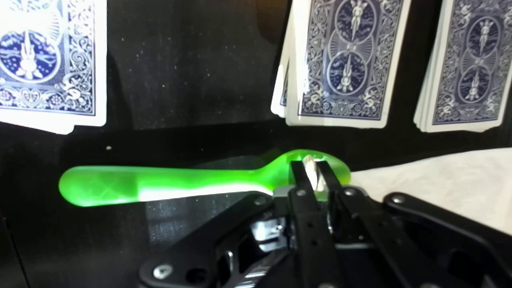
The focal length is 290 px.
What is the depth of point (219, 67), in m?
0.16
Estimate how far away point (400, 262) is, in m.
0.08
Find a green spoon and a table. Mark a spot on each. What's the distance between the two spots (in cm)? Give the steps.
Green spoon: at (200, 179), depth ≈ 16.4 cm
Table: at (180, 80), depth ≈ 15.3 cm
Gap in the image plane ≈ 5.4 cm
Depth gap = 16.4 - 15.3 = 1.1 cm
Distance = sqrt(gap in the image plane^2 + depth gap^2) = sqrt(5.4^2 + 1.1^2) = 5.5 cm
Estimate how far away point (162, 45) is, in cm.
14.7
